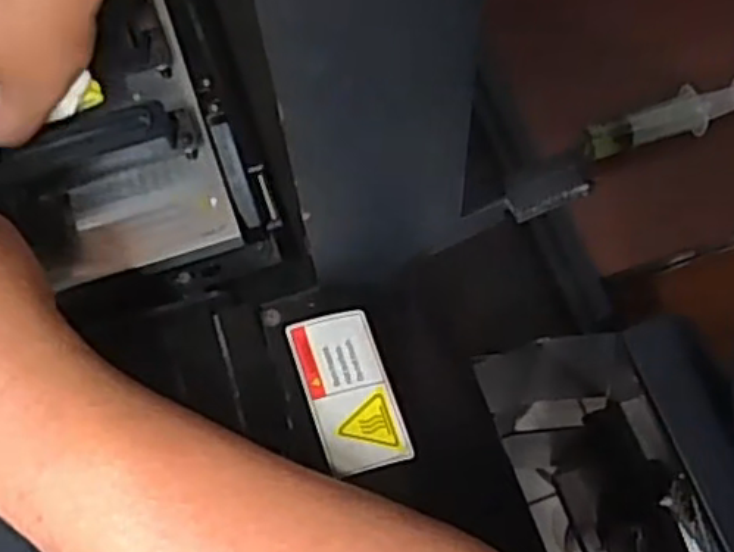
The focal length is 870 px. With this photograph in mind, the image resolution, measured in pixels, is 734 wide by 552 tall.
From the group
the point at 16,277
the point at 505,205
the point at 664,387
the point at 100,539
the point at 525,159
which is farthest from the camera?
the point at 525,159

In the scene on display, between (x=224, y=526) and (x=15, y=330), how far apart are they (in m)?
0.098

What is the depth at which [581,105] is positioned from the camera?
0.807 metres

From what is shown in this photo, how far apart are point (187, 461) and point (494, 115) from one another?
1.890 feet

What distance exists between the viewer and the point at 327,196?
32.9 cm

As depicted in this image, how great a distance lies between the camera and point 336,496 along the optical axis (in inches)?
10.91

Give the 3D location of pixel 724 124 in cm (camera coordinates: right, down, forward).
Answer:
(32.7, -13.8, 79.3)

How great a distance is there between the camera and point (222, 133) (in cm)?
43.6

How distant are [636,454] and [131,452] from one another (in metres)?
0.505

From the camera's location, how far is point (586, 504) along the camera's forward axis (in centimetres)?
85.5

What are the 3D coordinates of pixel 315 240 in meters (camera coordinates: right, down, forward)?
(-0.020, -0.014, 0.353)

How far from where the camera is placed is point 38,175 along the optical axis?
0.430m

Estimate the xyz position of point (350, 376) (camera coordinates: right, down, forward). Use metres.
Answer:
(-0.007, 0.042, 0.364)

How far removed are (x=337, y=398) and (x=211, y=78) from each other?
17.6 centimetres

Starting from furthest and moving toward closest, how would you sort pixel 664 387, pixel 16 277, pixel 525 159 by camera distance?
1. pixel 525 159
2. pixel 664 387
3. pixel 16 277

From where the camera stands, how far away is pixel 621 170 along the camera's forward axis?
0.792 metres

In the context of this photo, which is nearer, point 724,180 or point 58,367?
point 58,367

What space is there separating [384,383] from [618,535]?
458 mm

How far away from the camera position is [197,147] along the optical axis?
17.82 inches

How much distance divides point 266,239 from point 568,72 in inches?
18.51

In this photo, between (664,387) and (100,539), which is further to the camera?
(664,387)

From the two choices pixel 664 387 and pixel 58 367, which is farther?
pixel 664 387

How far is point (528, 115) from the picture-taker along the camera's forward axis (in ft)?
2.615
